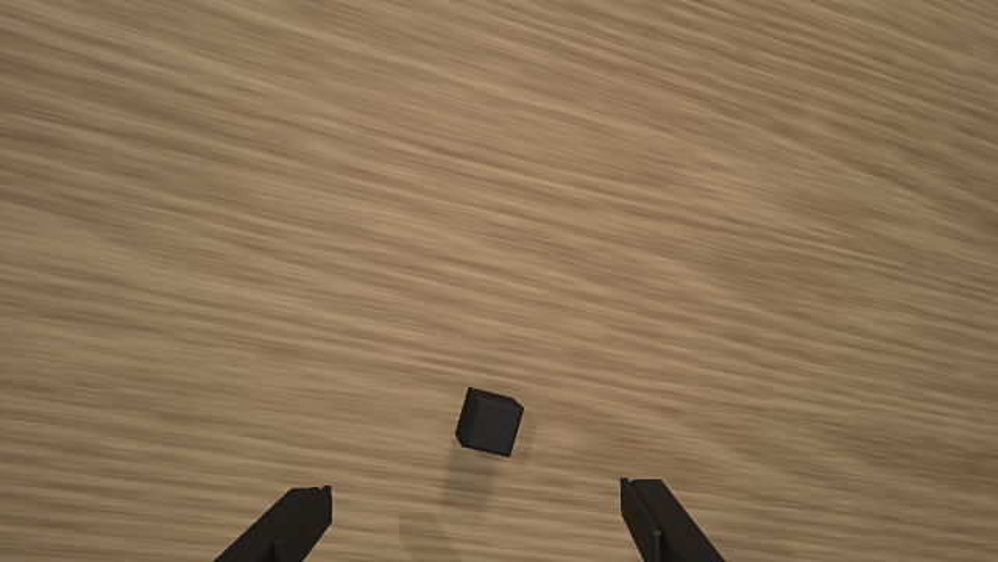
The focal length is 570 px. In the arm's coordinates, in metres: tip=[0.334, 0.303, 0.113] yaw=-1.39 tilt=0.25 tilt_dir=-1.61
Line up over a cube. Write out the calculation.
Cube: at (488, 422)
Going straight down, the gripper lands at: (444, 430)
Offset right in the picture ≈ 0.013 m
Offset up in the picture ≈ 0.007 m
Picture right, in the arm's axes = (cos(yaw), sin(yaw)) = (cos(-1.39), sin(-1.39)) = (0.180, -0.984)
Picture up, in the arm's axes = (-sin(yaw), cos(yaw)) = (0.984, 0.180)
Move = offset right · picture right + offset up · picture up = 0.013 · (0.180, -0.984) + 0.007 · (0.984, 0.180) = (0.009, -0.012) m
New position = tip + move = (0.334, 0.303) + (0.009, -0.012) = (0.343, 0.291) m
Length of the move = √(0.009² + (-0.012)²) = 0.015 m
Already lined up (within 0.02 m)? 0.015 < 0.02, so yes
